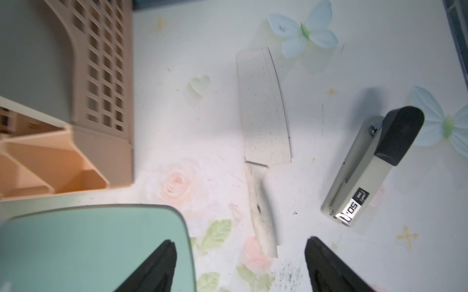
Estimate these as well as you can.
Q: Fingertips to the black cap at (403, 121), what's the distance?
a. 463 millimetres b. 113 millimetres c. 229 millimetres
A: c.
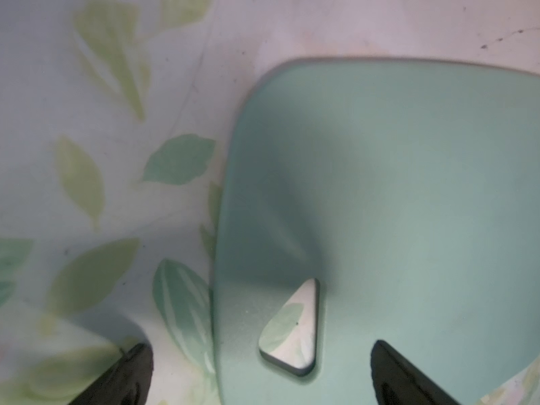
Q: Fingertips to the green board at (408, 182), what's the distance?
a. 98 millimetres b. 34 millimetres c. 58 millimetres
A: a.
